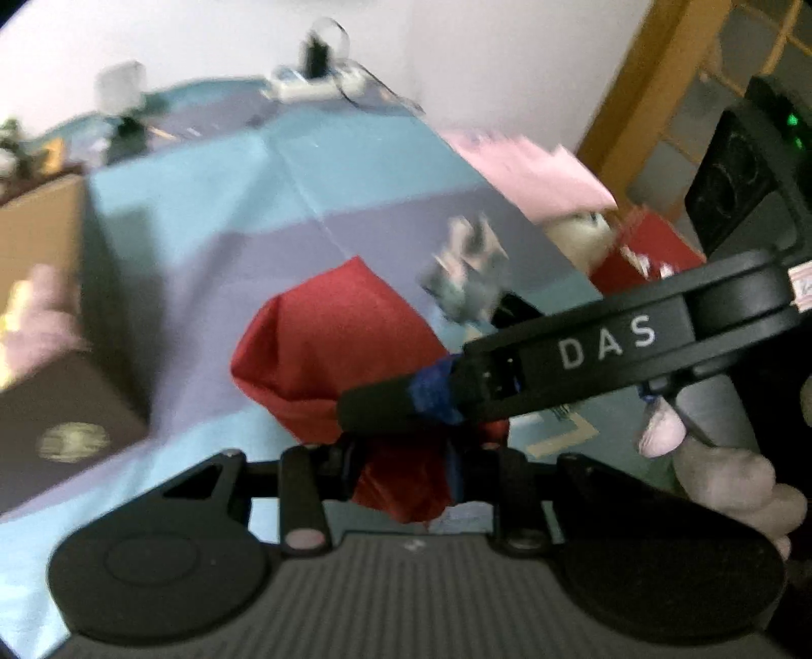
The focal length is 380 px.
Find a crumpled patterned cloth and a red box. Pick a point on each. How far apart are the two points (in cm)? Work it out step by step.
Crumpled patterned cloth: at (467, 274), depth: about 29.7 cm
Red box: at (645, 254), depth: about 65.2 cm
Difference across the image: about 43.3 cm
Depth difference = 65.2 - 29.7 = 35.5 cm
Distance = sqrt(difference across the image^2 + depth difference^2) = sqrt(43.3^2 + 35.5^2) = 56.0 cm
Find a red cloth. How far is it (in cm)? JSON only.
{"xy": [330, 345], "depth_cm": 14.4}
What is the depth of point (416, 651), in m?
0.036
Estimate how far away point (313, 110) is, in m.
0.506
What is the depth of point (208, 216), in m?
0.326
